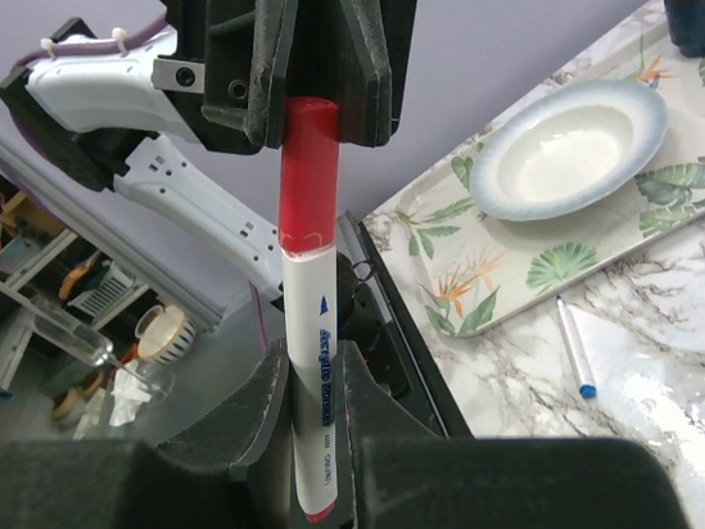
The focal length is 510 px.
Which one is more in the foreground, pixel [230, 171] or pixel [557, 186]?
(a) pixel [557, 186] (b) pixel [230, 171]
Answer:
a
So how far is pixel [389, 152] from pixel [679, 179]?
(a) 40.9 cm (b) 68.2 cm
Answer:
a
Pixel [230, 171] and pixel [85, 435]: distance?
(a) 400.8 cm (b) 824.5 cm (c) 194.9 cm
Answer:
c
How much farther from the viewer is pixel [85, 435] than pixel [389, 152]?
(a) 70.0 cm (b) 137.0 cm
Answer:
b
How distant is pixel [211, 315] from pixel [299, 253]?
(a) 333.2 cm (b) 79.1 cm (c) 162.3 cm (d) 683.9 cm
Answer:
b
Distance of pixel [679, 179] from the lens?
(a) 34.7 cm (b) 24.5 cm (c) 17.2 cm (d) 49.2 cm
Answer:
d
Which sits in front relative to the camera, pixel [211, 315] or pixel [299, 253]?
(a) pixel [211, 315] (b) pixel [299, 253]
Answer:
b
